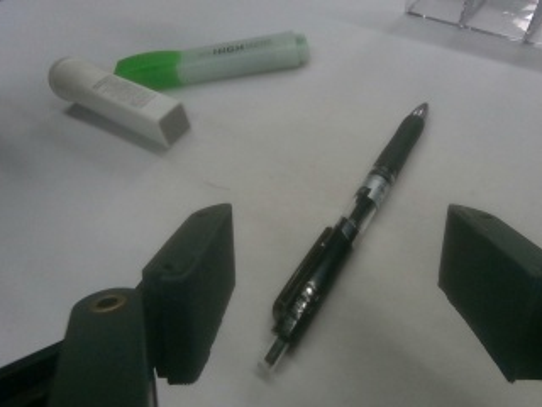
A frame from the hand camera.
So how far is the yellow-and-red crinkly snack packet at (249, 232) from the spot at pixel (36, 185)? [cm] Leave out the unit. Not in view.
